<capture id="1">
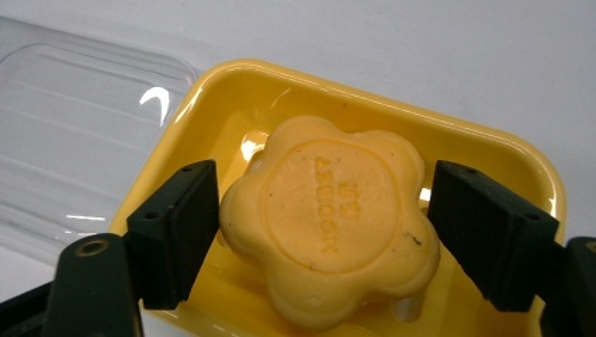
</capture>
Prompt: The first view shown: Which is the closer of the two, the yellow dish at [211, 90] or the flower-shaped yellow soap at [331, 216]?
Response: The flower-shaped yellow soap.

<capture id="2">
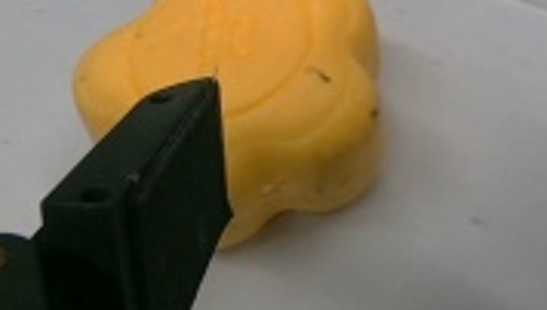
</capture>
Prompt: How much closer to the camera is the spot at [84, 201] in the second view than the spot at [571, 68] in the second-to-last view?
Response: 7.8 centimetres.

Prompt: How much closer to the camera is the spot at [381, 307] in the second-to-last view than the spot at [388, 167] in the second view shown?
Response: 4.1 centimetres.

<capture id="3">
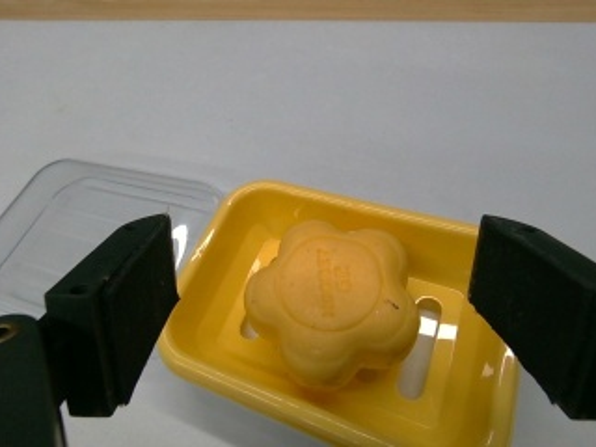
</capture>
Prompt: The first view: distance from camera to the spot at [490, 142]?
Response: 9.9 centimetres.

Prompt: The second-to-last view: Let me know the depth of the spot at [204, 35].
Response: 13.4 centimetres.

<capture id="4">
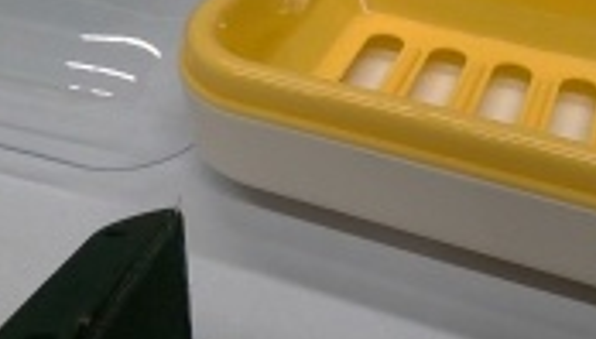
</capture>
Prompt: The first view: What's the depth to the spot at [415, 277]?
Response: 7.8 centimetres.

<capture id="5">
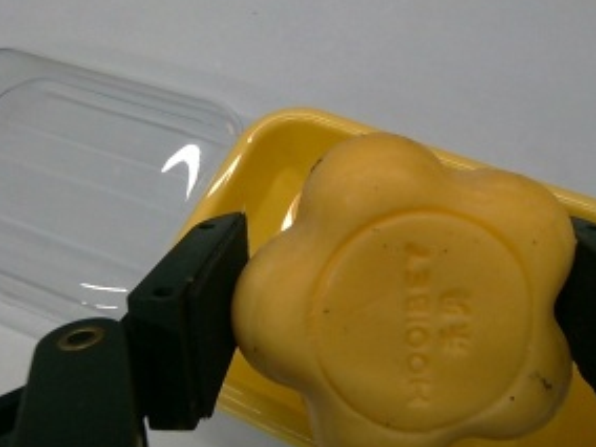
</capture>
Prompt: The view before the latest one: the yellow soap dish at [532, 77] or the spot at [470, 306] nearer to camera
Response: The spot at [470, 306].

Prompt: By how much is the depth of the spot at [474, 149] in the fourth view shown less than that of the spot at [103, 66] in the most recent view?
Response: 9.2 centimetres.

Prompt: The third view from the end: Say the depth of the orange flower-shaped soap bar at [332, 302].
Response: 14.0 centimetres.

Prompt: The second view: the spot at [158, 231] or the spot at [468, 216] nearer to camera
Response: The spot at [158, 231].

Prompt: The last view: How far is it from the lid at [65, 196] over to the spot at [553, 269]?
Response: 18.4 centimetres.

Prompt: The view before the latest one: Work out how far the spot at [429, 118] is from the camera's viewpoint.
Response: 13.3 centimetres.

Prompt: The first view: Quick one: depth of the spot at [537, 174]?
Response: 9.4 centimetres.

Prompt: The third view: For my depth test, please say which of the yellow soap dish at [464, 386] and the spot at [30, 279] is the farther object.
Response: The spot at [30, 279].

